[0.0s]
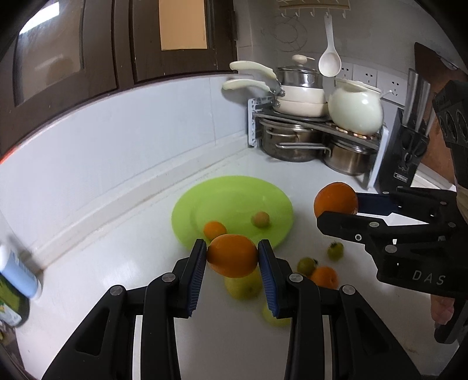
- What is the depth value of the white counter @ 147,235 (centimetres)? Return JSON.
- {"answer_cm": 31.1}
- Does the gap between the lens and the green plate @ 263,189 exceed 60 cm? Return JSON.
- {"answer": false}
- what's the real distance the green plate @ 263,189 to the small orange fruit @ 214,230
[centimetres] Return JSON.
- {"answer_cm": 15.6}
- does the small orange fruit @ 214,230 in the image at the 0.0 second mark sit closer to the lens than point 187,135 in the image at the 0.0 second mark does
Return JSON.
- {"answer": true}
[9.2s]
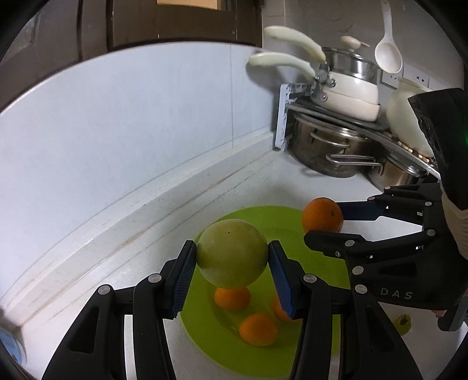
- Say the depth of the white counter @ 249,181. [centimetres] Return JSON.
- {"answer_cm": 34.0}
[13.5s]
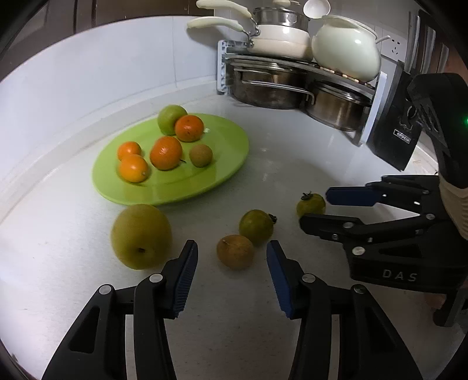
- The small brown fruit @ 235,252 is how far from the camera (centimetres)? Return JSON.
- {"answer_cm": 12.2}
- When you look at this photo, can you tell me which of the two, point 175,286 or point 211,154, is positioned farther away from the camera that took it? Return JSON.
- {"answer": "point 211,154"}
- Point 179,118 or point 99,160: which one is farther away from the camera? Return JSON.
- {"answer": "point 179,118"}
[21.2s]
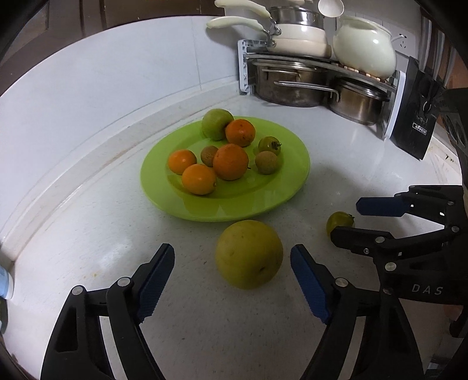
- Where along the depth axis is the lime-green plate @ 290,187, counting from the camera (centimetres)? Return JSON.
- {"answer_cm": 17.9}
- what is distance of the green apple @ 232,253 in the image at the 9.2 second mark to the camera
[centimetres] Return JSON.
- {"answer_cm": 10.0}
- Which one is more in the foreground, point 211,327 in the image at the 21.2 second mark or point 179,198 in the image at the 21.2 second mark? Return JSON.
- {"answer": "point 211,327 in the image at the 21.2 second mark"}
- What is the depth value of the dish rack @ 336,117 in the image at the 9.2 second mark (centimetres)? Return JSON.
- {"answer_cm": 27.5}
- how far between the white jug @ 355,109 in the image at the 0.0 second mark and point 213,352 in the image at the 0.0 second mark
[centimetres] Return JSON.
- {"answer_cm": 51.0}
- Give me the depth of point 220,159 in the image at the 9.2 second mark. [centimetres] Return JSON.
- {"answer_cm": 31.7}
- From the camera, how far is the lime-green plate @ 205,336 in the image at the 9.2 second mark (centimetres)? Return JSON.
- {"answer_cm": 13.4}
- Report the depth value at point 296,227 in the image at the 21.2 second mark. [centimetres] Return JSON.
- {"answer_cm": 16.7}
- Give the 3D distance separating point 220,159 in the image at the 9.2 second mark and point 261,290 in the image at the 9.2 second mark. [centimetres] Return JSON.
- {"answer_cm": 22.5}
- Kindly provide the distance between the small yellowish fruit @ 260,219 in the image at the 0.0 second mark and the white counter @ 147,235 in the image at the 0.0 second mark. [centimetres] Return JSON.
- {"answer_cm": 21.4}
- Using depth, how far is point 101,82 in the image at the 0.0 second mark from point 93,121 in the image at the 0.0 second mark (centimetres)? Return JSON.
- {"answer_cm": 11.4}
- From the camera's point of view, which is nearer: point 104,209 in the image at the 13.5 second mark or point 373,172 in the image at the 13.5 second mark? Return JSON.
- {"answer": "point 104,209 in the image at the 13.5 second mark"}
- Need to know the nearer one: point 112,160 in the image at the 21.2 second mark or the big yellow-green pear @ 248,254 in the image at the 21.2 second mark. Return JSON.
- {"answer": "big yellow-green pear @ 248,254 in the image at the 21.2 second mark"}
